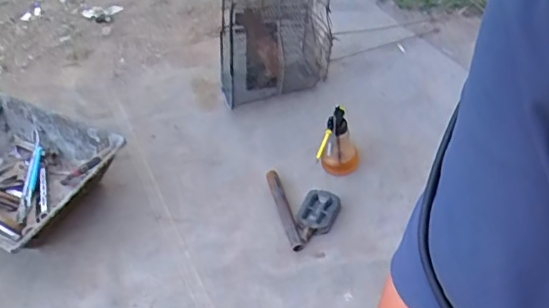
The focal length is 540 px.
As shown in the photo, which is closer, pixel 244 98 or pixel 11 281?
pixel 11 281

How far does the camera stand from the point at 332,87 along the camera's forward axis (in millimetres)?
1218

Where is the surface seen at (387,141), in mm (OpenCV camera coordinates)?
(233, -25, 1113)

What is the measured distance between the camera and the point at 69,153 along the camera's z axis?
1.22 metres

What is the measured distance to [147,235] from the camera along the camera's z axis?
3.505ft

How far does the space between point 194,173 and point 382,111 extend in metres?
0.43

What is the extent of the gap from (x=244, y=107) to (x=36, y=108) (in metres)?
0.50

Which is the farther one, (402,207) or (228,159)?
(228,159)

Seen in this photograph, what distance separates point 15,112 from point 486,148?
1.29 metres

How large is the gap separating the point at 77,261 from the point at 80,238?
2.06 inches

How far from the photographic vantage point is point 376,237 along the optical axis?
99.9 cm

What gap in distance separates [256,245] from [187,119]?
1.342 ft

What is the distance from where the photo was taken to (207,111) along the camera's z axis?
4.217 ft

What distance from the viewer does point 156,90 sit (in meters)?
1.41

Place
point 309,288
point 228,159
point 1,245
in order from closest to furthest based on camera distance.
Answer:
point 309,288 < point 1,245 < point 228,159

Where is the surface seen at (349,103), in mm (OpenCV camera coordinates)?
(164, -110, 1172)

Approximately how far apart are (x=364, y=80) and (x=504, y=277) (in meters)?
1.00

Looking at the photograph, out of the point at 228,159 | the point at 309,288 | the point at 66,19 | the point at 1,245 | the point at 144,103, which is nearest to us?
the point at 309,288

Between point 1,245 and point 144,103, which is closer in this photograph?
point 1,245

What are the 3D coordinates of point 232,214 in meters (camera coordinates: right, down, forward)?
(-0.085, 0.122, 1.092)

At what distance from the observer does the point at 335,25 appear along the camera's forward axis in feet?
4.14

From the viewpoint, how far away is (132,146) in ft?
4.08

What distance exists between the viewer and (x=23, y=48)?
1.69 metres
